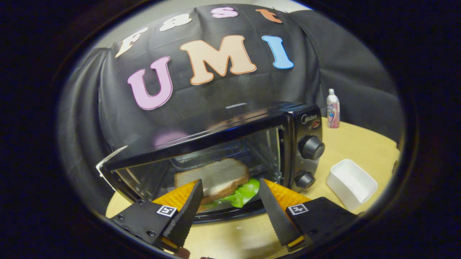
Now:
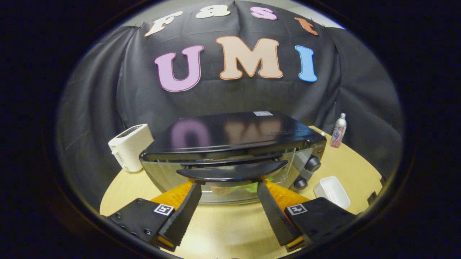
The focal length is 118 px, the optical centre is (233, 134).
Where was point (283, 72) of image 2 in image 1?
[256, 65]
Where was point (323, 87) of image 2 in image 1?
[303, 72]
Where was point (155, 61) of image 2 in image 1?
[128, 81]
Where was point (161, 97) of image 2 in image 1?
[140, 117]
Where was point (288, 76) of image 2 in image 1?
[262, 67]
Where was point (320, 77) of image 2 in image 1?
[296, 62]
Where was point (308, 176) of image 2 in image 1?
[313, 166]
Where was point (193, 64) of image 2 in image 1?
[163, 77]
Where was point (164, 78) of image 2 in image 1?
[139, 97]
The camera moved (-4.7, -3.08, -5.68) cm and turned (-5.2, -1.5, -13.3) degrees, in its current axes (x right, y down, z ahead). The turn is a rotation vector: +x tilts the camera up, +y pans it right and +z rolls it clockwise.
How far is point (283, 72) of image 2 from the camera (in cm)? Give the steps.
Same point in image 1: (256, 65)
Lens distortion: too large to triangulate
Depth by eye: about 55.2 cm
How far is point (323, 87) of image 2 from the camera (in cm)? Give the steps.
Same point in image 1: (303, 72)
Lens distortion: too large to triangulate
Depth by eye: about 60.1 cm
